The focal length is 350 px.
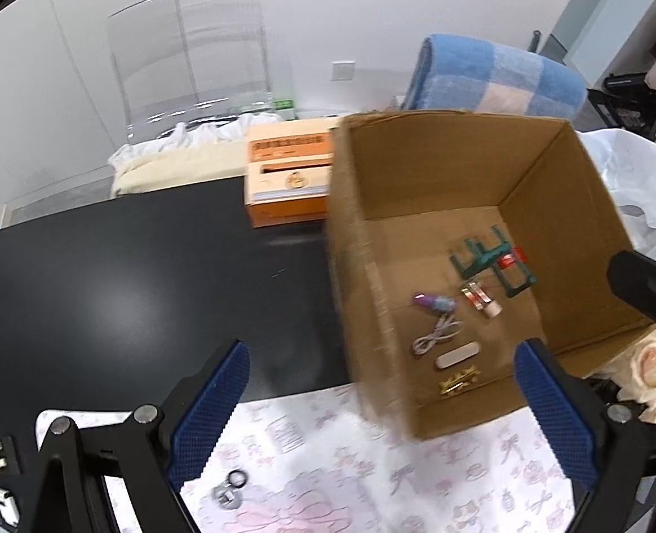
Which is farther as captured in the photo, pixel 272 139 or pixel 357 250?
pixel 272 139

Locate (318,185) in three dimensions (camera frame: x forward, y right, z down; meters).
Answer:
(0.415, -0.013, -0.098)

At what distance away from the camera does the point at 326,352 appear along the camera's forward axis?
0.406m

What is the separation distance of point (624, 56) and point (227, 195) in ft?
8.563

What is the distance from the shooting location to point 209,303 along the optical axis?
0.422 meters

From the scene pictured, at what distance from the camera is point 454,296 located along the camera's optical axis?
0.424 meters

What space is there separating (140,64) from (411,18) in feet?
2.803

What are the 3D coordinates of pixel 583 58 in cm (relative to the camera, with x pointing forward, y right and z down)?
(167.5, 181.4, -152.9)

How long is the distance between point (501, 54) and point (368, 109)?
2.716 feet

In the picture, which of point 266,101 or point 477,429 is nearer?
point 477,429

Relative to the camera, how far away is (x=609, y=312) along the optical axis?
285 mm

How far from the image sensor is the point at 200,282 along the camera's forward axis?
0.431m

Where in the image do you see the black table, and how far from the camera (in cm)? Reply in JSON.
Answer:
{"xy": [138, 278], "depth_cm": 42.9}

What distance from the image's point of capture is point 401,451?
0.364 m

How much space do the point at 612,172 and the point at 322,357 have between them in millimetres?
566

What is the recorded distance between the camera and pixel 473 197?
0.443 meters

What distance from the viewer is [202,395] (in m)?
0.085

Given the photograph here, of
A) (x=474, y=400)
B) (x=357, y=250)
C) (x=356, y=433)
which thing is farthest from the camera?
(x=356, y=433)

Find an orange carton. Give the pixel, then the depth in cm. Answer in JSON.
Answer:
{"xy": [284, 188], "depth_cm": 41.3}
